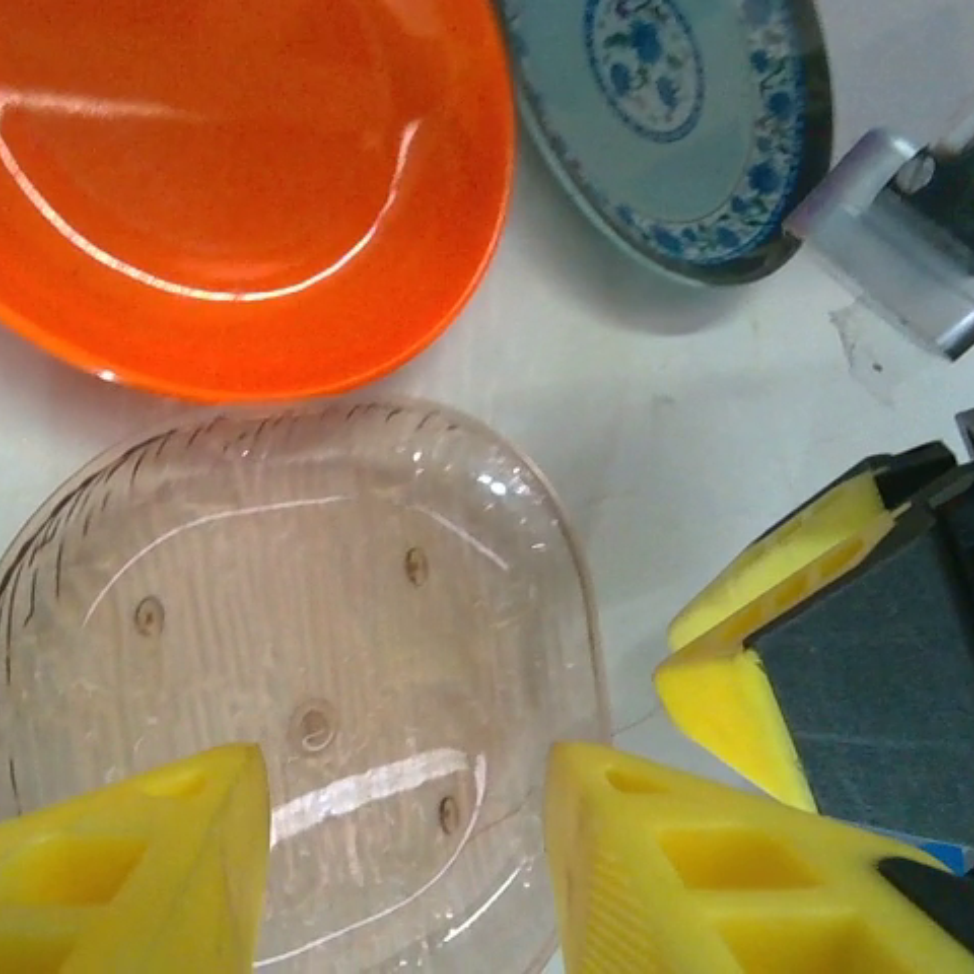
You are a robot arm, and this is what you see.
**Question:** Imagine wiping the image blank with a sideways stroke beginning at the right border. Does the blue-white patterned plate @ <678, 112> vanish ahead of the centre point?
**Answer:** yes

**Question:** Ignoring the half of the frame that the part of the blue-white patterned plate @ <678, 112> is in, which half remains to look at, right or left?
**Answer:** left

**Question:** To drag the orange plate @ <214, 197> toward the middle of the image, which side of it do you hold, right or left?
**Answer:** right

